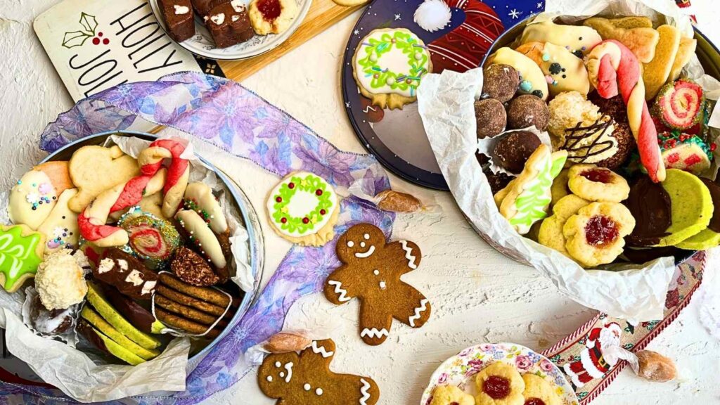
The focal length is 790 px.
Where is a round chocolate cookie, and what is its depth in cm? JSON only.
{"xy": [515, 150], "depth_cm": 53.6}
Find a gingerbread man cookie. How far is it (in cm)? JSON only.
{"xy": [377, 281], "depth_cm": 61.4}
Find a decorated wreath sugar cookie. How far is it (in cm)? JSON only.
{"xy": [391, 66], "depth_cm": 61.8}
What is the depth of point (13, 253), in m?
0.545
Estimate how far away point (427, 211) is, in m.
0.618
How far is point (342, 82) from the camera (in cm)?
62.4
